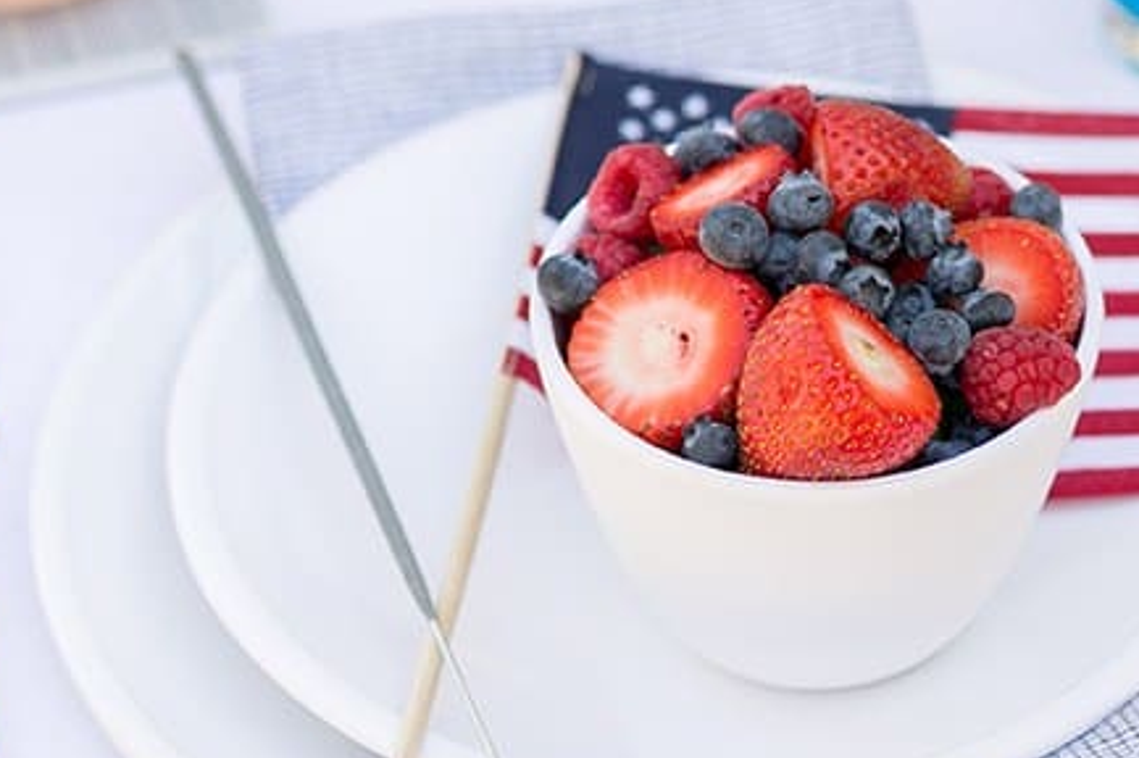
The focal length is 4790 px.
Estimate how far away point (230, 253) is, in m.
1.073
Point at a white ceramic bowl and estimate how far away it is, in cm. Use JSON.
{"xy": [811, 532], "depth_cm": 91.2}
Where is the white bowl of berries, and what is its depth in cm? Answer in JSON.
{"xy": [816, 377], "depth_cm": 89.6}
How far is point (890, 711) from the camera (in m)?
0.951
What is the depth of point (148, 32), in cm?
118.5
